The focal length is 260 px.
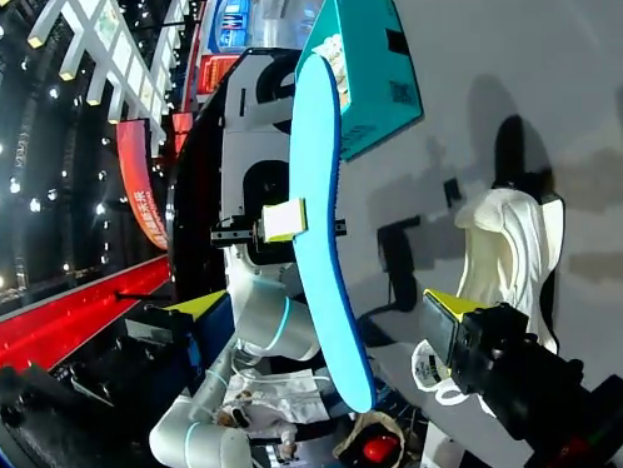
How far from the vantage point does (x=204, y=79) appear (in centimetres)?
565.8

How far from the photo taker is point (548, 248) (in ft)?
0.617

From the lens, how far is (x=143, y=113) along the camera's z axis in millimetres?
5446

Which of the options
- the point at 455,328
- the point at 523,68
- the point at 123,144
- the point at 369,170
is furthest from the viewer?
the point at 123,144

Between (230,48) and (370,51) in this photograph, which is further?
(230,48)

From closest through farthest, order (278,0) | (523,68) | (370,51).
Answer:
(523,68), (370,51), (278,0)

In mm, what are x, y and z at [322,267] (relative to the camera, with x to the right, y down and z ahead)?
(6, 20, 159)

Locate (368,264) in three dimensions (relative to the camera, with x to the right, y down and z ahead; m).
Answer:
(0.146, 0.081, 0.677)

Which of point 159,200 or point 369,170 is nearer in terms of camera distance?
point 369,170

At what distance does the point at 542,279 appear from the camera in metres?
0.196

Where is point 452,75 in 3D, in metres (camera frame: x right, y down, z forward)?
(0.212, -0.234, 0.306)

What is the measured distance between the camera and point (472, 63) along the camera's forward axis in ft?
0.859

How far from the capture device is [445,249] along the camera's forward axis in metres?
0.389

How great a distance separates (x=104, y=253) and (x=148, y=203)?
1763 millimetres

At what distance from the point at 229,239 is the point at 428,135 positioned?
0.355 meters

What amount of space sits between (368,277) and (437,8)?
0.633 m

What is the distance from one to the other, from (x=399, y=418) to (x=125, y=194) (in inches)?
273.16

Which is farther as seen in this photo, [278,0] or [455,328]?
[278,0]

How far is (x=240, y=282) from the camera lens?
1.339ft

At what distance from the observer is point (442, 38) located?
0.980 feet

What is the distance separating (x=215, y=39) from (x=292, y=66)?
4845mm

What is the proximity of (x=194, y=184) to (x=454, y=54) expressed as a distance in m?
2.599

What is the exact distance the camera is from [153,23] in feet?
15.587
